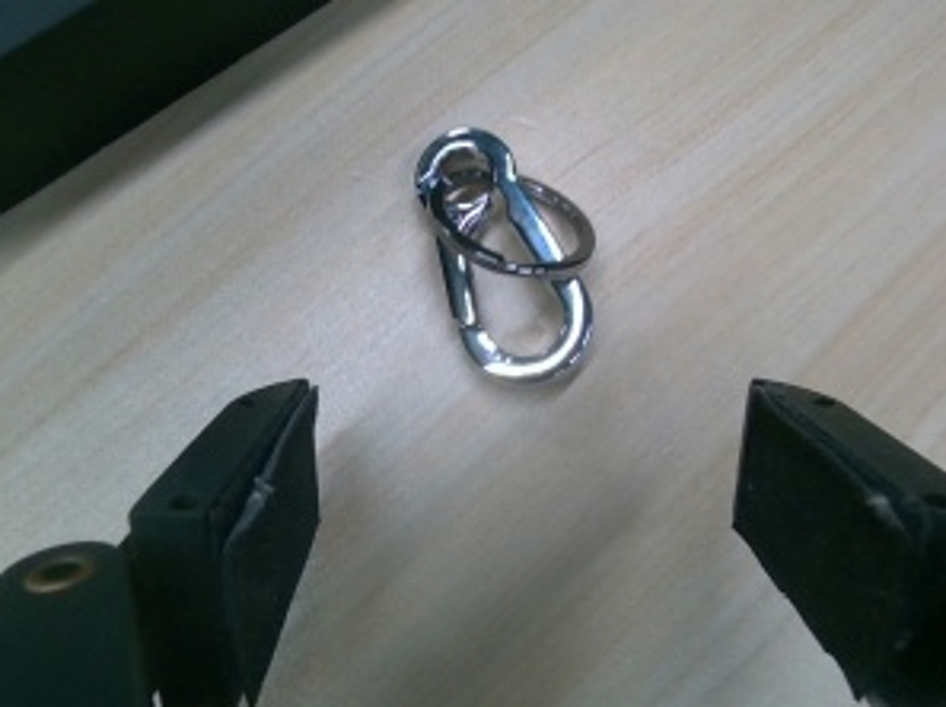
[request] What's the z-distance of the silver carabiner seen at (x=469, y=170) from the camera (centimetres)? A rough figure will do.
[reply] 13 cm
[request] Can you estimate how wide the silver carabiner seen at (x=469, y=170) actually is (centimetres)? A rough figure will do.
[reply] 3 cm
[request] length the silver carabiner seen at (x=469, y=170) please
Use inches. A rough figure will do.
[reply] 2 in
